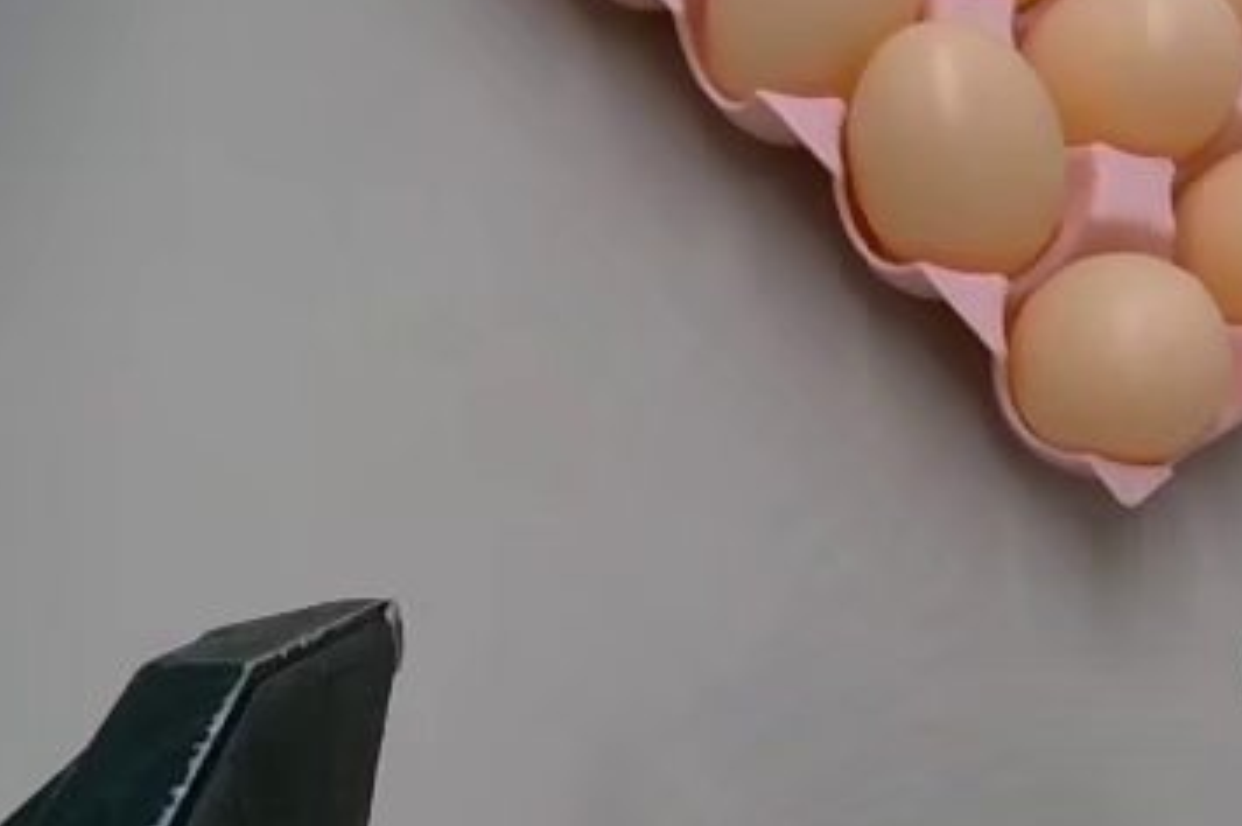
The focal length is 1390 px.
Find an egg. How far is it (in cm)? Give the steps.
Location: (953, 120)
Edge pixels: (956, 26), (956, 267)
Size in the image = 267 - 26 = 241 px
Real size ≈ 4.4 cm
Distance = focal length * real size / size in the image = 1390 * 4.4 / 241 = 25.4 cm
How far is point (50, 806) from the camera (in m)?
0.06
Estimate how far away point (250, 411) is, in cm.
24.4
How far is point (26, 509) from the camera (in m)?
0.23
